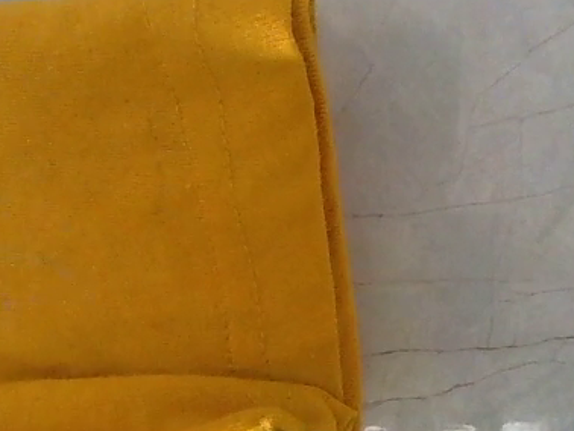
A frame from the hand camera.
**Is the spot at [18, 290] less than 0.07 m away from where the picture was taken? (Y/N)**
N

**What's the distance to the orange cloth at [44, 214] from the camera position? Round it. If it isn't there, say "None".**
The depth is 0.11 m.

